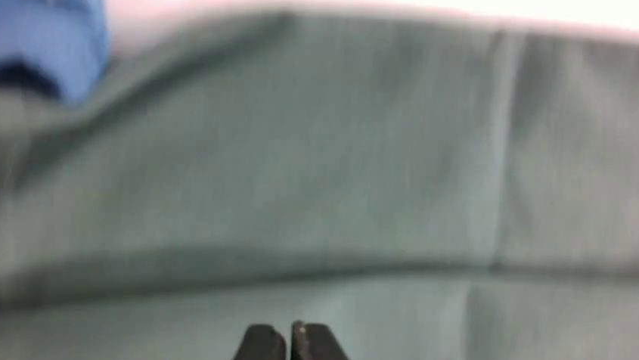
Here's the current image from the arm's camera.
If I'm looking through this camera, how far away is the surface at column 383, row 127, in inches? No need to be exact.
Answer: Roughly 7 inches.
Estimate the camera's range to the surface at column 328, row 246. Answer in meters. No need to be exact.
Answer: Depth: 0.19 meters.
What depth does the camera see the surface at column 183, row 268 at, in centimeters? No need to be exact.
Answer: It's roughly 18 centimeters from the lens.
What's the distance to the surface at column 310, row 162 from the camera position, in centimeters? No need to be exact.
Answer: Depth: 19 centimeters.
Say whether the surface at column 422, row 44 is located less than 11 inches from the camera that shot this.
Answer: yep
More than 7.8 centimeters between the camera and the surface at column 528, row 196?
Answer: yep
